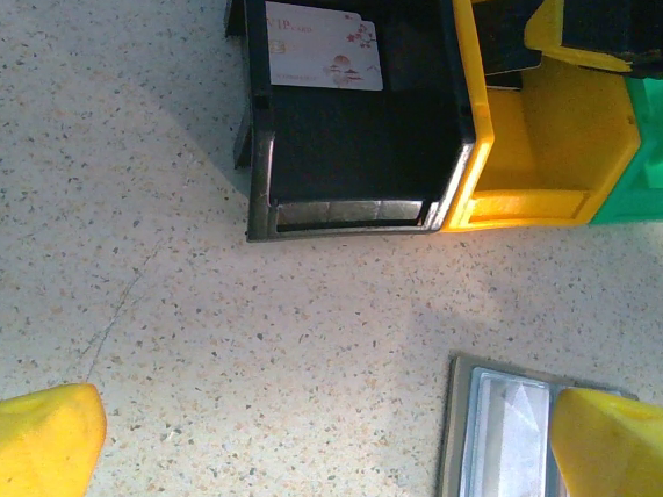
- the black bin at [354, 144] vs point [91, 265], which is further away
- The black bin at [354, 144]
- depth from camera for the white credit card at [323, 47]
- Around 0.306 metres
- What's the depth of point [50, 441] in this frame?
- Around 0.076 metres
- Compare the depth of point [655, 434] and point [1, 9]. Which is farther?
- Point [1, 9]
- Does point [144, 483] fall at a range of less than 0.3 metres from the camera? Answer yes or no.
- Yes
